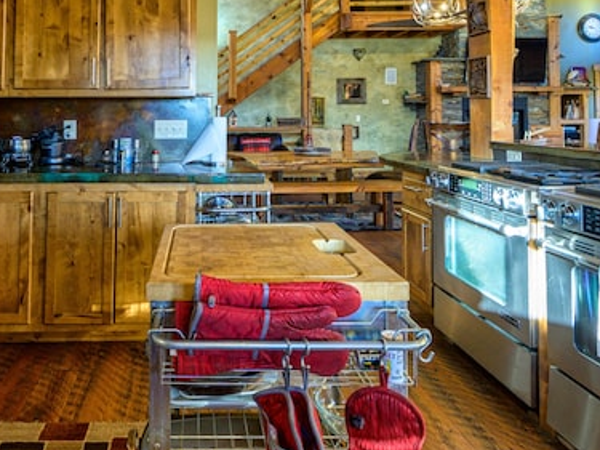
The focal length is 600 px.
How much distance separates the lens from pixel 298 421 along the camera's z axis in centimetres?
105

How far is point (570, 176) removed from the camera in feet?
8.60

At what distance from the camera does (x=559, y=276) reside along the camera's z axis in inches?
90.8

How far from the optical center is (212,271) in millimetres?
1360

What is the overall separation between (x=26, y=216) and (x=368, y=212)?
18.0 feet

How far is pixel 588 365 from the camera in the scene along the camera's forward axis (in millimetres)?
2166

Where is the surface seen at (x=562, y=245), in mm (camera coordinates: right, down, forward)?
(953, 72, 2266)

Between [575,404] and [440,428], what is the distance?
0.53m

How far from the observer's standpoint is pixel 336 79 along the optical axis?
11.7 meters

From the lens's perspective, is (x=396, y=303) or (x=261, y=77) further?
(x=261, y=77)

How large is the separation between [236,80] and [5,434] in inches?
337

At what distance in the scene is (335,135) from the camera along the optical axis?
1181 cm

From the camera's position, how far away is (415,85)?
1188 centimetres

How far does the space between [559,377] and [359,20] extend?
8.96m

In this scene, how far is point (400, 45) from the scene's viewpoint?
464 inches

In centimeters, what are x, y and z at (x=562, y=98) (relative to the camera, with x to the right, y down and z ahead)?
(510, -248, 1192)

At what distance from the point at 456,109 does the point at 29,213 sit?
9.51m

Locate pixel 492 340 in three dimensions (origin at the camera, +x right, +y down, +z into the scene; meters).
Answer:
(0.88, 0.52, 2.86)

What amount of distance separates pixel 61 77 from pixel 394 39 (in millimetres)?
9231

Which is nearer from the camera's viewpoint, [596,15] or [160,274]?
[160,274]

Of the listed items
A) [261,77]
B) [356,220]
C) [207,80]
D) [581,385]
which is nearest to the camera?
[581,385]

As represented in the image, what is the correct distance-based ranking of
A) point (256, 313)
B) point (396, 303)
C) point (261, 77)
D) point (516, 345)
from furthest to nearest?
1. point (261, 77)
2. point (516, 345)
3. point (396, 303)
4. point (256, 313)

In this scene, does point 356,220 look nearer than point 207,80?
No
